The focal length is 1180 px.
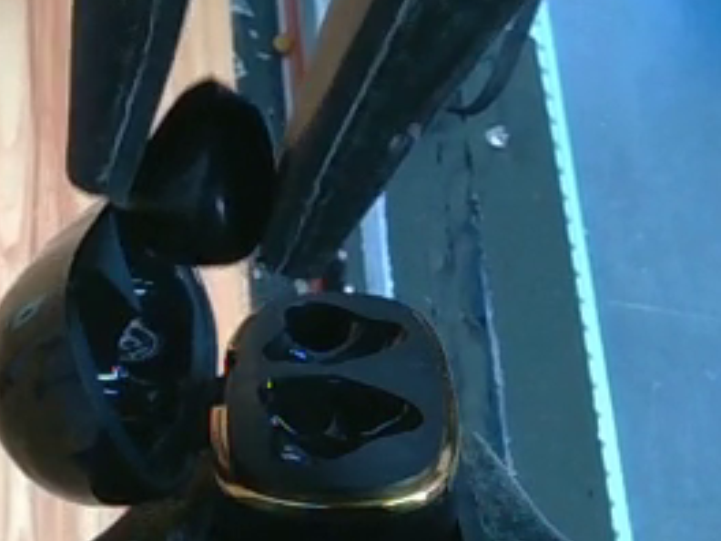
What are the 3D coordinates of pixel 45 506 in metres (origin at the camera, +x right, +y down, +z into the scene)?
(-0.075, 0.056, 0.277)

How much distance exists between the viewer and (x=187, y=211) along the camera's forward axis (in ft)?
0.355

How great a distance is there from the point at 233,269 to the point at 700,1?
0.364m

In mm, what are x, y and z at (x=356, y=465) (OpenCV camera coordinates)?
(0, 16, 99)

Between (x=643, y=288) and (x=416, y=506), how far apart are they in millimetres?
401

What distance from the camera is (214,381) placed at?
110 millimetres

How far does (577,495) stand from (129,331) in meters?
0.330

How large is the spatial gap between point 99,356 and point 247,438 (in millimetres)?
15

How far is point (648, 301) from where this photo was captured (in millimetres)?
484

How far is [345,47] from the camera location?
0.091m

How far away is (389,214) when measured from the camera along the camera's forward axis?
1.281 ft

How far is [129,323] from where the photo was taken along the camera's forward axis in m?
0.105

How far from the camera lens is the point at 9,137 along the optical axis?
30.1cm

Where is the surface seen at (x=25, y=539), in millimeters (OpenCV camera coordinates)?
(-78, 63, 271)

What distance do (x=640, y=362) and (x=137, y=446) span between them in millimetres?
387

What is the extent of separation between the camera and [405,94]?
92mm

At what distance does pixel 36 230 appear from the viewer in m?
0.298

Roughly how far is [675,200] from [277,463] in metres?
0.451
